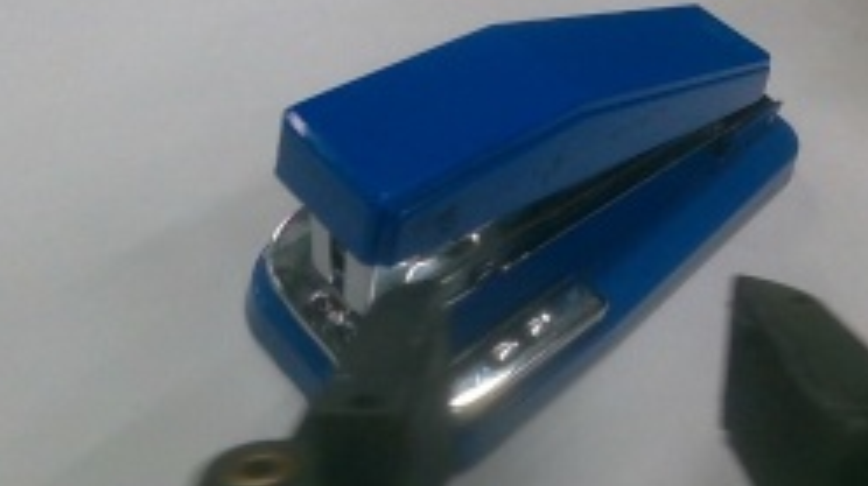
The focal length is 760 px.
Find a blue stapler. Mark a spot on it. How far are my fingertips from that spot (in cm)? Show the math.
Where the fingertips would meet: at (579, 344), depth ~ 11.4 cm
Blue stapler: at (533, 166), depth ~ 11.6 cm
Ahead = object depth - fingertip depth = 11.6 - 11.4 = 0.2 cm
Right of the fingertips ~ -0.7 cm
Down from the fingertips ~ -2.7 cm
Total distance = sqrt(ahead**2 + right**2 + down**2) = sqrt(0.2**2 + (-0.7)**2 + (-2.7)**2) = 2.8 cm
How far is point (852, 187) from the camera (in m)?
0.201
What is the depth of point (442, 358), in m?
0.091
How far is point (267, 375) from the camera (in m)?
0.142
